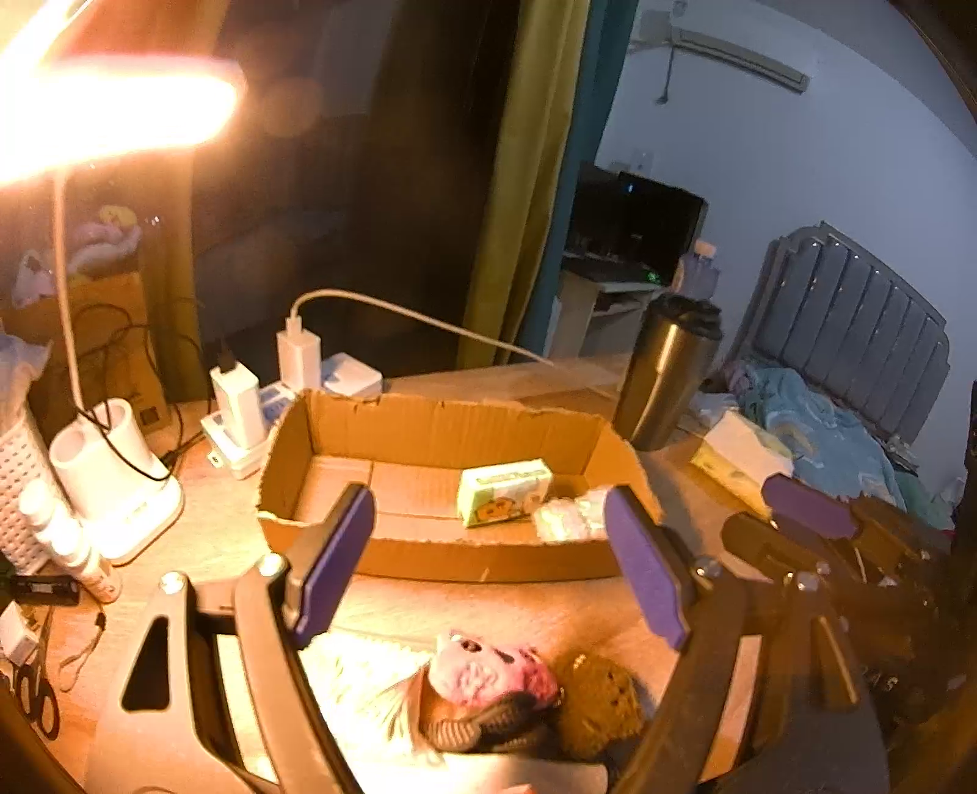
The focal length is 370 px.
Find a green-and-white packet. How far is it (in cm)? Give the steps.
Location: (504, 491)
Endpoints: (457, 499), (549, 487)
Size in pixels = sqrt((549 - 457)^2 + (499 - 487)^2) = 93 px
Real size: about 6.9 cm
Distance from the camera = focal length * real size / size in pixels = 370 * 6.9 / 93 = 27.5 cm
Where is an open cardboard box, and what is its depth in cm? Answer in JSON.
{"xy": [427, 553], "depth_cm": 19.5}
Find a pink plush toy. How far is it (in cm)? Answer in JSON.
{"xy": [488, 668], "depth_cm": 15.5}
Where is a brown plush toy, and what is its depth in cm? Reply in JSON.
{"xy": [601, 702], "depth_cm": 14.1}
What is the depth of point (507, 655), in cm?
17.2
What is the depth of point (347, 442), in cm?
29.7
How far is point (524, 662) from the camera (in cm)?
16.7
